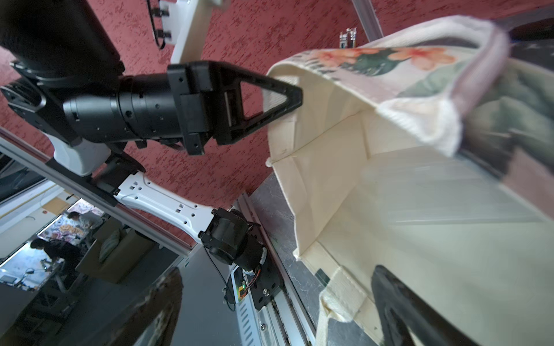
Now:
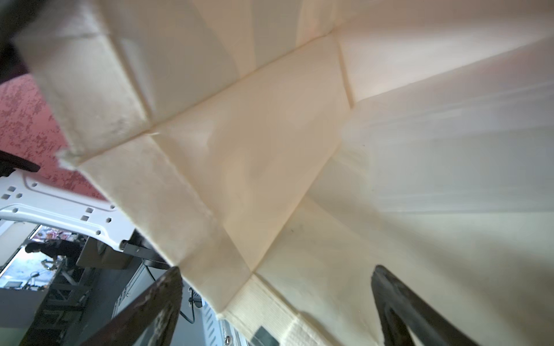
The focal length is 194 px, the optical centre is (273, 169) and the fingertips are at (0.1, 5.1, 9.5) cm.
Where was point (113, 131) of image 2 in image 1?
[282, 153]
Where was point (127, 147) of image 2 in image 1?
[285, 160]
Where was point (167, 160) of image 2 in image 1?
[296, 168]
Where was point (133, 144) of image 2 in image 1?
[286, 159]
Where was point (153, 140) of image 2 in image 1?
[292, 159]
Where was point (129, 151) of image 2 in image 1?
[285, 162]
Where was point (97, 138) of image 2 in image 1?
[278, 155]
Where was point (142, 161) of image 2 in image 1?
[289, 167]
